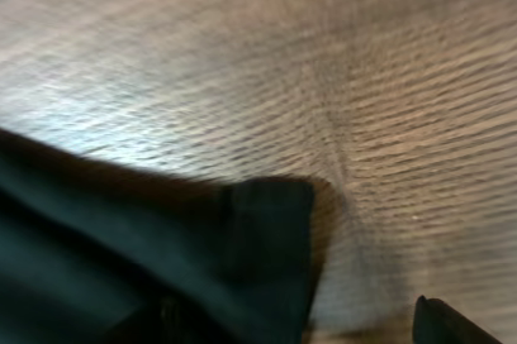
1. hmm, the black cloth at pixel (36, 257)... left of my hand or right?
left
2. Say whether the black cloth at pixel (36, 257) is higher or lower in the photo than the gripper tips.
higher
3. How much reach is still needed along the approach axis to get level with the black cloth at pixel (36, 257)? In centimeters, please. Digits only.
3.5
